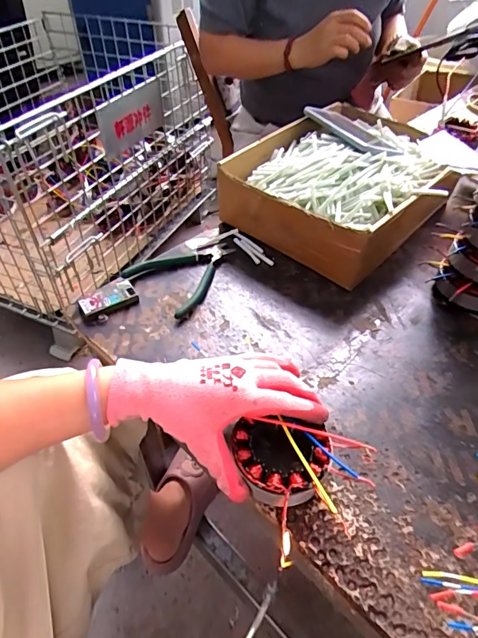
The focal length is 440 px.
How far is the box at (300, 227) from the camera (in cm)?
65.5
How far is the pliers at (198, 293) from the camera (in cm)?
57.5
